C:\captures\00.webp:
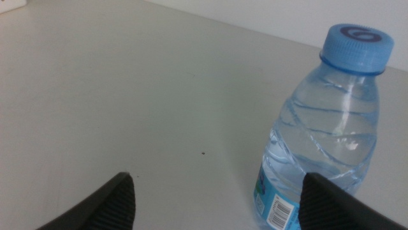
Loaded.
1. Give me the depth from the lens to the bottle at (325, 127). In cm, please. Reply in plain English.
The depth of the bottle at (325, 127) is 15.8 cm.
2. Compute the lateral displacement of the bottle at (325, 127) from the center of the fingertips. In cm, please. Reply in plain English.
Compared with the fingertips, the bottle at (325, 127) sits off to the side by 6.0 cm to the right.
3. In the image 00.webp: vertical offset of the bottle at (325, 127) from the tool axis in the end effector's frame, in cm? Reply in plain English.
In the end effector frame, the vertical misalignment between the approach axis and the bottle at (325, 127) is 1.1 cm up.
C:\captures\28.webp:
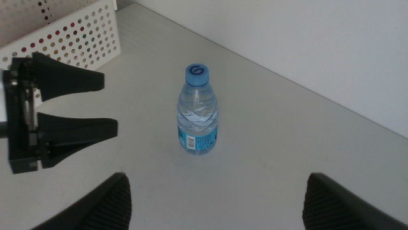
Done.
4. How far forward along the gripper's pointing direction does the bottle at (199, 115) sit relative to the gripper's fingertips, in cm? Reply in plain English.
Along the gripper's pointing direction, the bottle at (199, 115) lies ahead of the fingertips by 28.2 cm.
